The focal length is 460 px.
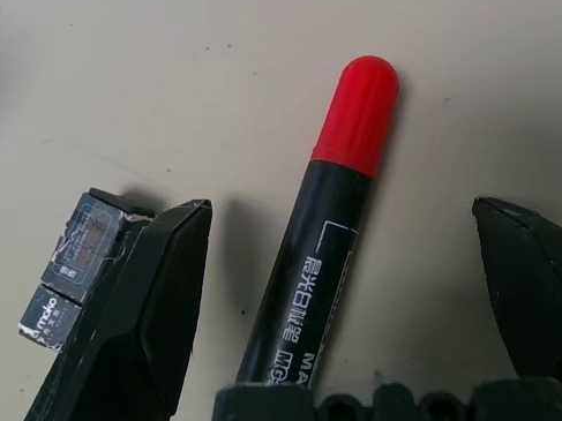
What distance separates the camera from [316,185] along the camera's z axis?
0.386ft

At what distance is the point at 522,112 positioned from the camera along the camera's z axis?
0.403ft

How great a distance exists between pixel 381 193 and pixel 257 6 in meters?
0.074

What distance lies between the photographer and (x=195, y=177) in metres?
0.140

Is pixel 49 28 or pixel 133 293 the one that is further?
pixel 49 28

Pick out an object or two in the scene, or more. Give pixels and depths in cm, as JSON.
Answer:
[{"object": "black marker", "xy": [319, 249], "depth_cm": 11.4}]

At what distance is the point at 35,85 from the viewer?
158mm

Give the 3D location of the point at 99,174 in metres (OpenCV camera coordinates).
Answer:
(-0.058, -0.012, 0.147)

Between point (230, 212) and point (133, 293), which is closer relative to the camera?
point (133, 293)

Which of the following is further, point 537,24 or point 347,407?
point 537,24

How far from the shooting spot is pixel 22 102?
15.8cm

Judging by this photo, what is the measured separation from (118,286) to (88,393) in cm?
2.0

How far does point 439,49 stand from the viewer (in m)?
0.131

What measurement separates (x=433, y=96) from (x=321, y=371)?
0.084 metres

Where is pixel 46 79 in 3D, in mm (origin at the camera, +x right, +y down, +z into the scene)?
(-81, -45, 158)

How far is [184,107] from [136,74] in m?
0.022

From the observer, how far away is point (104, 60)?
0.154m

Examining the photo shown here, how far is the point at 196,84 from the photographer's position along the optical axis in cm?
14.5
